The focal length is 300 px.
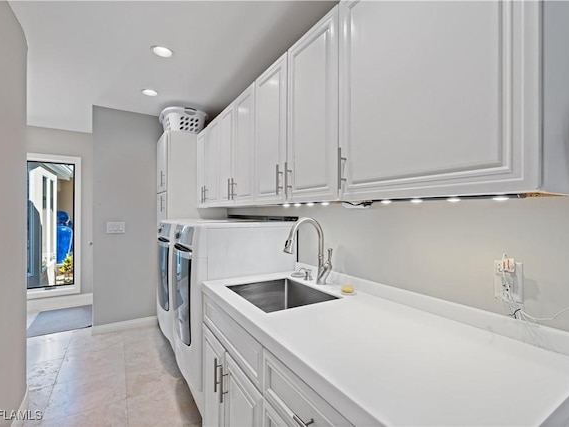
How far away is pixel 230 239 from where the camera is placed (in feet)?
6.02

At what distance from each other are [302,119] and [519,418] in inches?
49.2

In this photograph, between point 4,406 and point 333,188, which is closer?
point 333,188

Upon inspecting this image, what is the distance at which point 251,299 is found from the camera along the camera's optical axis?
1.77 metres

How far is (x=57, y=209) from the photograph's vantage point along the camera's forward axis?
4280 millimetres

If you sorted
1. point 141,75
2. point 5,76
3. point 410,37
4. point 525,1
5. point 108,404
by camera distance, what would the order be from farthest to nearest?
point 141,75 > point 108,404 > point 5,76 > point 410,37 > point 525,1

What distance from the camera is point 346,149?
3.80ft

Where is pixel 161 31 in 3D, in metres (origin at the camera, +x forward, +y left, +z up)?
(1.89, 0.77, 1.14)

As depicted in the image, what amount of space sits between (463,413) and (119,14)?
7.73 ft

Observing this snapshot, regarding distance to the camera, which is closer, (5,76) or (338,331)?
(338,331)

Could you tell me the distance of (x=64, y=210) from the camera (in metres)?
4.31

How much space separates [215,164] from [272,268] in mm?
1078

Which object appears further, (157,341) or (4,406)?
(157,341)

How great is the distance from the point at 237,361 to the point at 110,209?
2.72 m

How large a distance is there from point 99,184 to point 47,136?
1.61 metres

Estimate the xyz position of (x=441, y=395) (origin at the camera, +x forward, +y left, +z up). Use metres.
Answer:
(0.68, -0.36, -0.42)

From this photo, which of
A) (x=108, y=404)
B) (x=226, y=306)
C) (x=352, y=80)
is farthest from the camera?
(x=108, y=404)

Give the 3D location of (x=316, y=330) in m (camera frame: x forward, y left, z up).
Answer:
(1.05, -0.11, -0.41)

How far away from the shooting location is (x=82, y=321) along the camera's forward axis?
3616mm

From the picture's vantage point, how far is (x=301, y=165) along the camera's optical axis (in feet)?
4.68

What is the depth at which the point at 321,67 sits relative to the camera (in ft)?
4.21

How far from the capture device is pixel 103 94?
9.56ft

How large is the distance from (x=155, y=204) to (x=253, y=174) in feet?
6.92
